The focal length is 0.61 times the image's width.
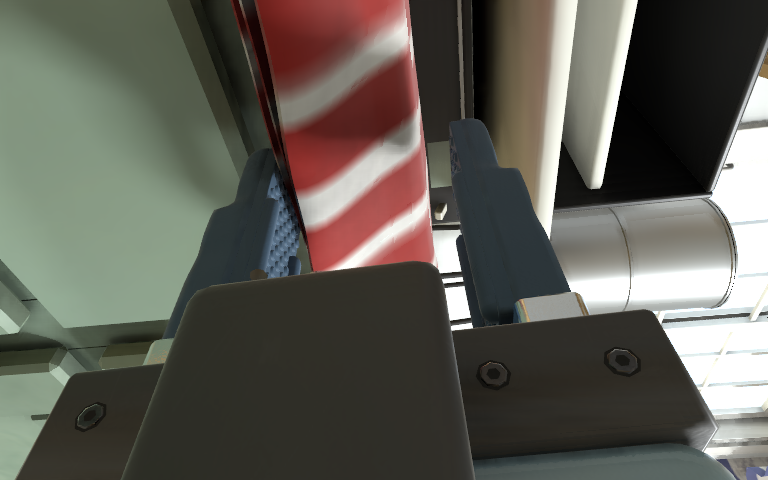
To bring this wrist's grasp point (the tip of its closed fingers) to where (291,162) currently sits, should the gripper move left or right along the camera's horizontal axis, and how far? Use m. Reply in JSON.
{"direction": "left", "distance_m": 0.021}

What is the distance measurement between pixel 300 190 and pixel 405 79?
0.05m

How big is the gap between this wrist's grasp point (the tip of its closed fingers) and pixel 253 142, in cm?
7.8

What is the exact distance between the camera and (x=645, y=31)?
22.03 inches

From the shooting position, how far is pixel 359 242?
167mm

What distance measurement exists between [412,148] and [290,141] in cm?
5.4

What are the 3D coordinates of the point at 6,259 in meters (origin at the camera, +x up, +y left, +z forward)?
(-0.009, 0.181, 0.230)

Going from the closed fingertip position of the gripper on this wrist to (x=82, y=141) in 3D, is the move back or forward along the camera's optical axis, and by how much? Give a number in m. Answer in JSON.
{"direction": "forward", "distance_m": 0.030}

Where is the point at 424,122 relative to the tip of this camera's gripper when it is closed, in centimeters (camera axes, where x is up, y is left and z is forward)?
(8.1, -4.0, 26.6)

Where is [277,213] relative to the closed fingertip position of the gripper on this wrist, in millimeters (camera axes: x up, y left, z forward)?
(-15, 24, -29)

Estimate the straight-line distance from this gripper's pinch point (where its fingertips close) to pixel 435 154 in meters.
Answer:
0.30

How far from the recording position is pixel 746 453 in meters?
1.66

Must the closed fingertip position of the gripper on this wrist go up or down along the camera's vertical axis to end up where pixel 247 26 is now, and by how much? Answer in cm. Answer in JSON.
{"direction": "up", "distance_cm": 2.7}

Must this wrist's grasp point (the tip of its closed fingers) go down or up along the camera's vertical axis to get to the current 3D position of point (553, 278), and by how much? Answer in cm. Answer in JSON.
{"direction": "down", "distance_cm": 3.0}

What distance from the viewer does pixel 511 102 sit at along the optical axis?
32.8 cm

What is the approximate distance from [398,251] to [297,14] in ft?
0.33

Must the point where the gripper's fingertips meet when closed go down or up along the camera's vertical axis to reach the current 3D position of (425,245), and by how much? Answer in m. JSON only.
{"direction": "down", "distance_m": 0.025}

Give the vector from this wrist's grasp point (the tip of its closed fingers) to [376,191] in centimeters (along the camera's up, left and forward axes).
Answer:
(-0.6, -0.2, 0.5)

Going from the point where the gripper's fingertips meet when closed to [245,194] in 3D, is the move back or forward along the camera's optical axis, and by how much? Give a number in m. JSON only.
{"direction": "back", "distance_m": 0.025}

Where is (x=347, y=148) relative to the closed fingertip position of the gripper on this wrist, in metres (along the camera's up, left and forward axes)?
(0.005, 0.006, -0.015)
